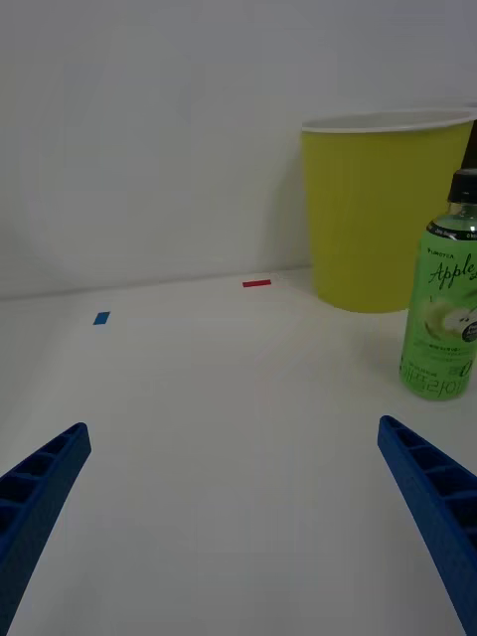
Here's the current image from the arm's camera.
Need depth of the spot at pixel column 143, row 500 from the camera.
about 31.0 cm

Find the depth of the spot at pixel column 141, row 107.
about 53.7 cm

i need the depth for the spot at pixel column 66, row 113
about 53.7 cm

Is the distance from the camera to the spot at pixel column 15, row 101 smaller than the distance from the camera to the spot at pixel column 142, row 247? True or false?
true

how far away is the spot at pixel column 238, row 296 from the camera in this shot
about 61.1 cm

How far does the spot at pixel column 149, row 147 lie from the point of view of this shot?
about 56.5 cm

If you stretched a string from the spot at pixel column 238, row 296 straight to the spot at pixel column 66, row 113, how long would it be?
about 35.3 cm

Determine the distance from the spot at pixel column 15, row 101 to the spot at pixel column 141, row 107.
about 16.9 cm

